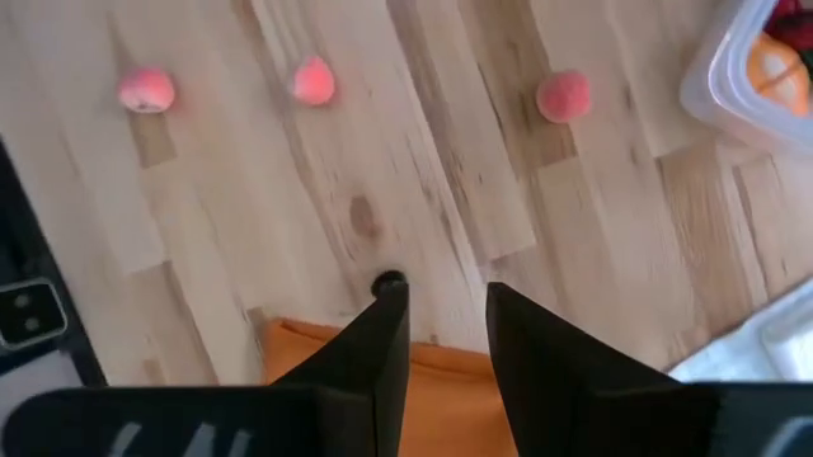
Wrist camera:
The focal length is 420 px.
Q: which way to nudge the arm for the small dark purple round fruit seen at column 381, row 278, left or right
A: left
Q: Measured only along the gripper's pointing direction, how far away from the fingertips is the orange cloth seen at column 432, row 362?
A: 6.0 in
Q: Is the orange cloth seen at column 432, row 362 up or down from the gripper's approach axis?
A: down
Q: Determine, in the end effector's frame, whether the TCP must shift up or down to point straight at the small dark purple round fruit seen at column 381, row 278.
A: down
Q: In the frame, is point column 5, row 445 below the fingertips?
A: yes
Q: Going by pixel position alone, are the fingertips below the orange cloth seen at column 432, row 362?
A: no
